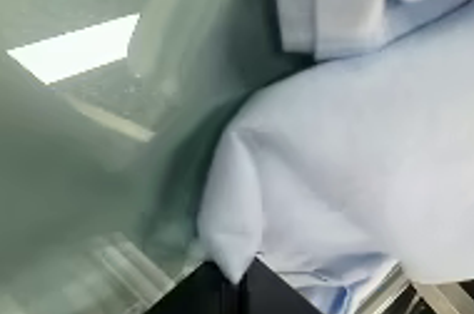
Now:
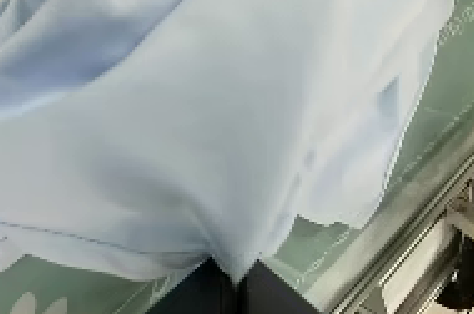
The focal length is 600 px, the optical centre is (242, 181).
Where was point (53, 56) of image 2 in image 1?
out of view
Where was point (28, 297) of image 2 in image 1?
out of view
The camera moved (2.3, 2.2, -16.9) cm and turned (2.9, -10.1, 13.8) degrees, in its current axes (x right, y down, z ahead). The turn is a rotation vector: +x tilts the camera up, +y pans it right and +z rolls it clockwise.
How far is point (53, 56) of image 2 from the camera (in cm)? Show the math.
Same point in image 1: out of view, so can't triangulate
Depth ≈ 22.0 cm
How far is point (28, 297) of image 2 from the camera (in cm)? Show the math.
Same point in image 1: out of view, so can't triangulate
Depth ≈ 26.1 cm
